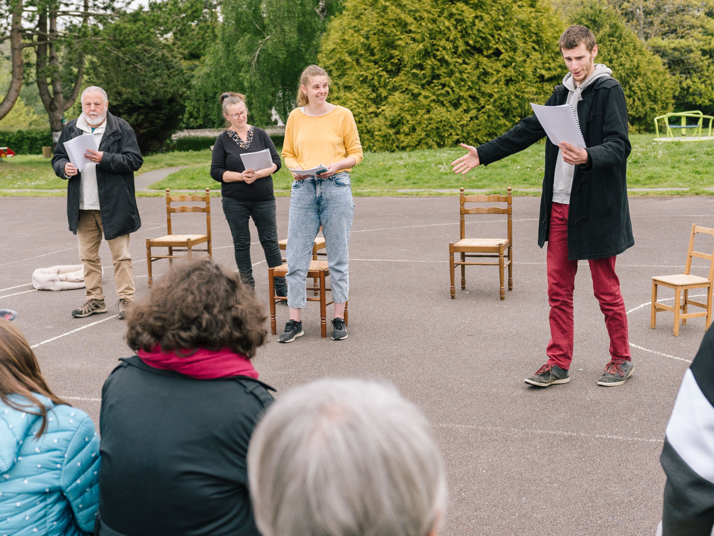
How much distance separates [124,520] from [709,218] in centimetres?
1249

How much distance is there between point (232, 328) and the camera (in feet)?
7.70

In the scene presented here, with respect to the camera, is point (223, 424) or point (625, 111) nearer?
point (223, 424)

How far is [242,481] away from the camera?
2.21m

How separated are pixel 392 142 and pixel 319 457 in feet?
80.1

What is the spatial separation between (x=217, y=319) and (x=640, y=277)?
7337 millimetres

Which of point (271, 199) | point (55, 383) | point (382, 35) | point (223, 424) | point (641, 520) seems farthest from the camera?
point (382, 35)

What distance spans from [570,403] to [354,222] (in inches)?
367

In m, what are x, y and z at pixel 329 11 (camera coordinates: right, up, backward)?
(-1.11, 10.43, -32.08)

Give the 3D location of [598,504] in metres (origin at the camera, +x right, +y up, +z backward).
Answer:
(1.13, -1.10, -3.74)

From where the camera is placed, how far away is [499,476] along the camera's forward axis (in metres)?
4.10

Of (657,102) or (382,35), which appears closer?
(382,35)

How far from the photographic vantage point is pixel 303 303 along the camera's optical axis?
691 centimetres

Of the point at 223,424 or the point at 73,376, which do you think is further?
the point at 73,376

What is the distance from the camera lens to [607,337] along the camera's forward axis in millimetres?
6499

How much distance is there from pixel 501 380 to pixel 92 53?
28.9 meters

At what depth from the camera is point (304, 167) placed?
258 inches

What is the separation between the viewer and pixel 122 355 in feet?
21.3

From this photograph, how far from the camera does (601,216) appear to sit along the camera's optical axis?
196 inches

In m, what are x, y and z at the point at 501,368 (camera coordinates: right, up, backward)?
(1.06, -0.74, -5.86)

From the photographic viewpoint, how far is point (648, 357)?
19.6ft

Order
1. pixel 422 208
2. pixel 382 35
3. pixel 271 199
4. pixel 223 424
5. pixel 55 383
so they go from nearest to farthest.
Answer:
pixel 223 424 < pixel 55 383 < pixel 271 199 < pixel 422 208 < pixel 382 35

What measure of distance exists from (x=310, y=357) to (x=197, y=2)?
27.6m
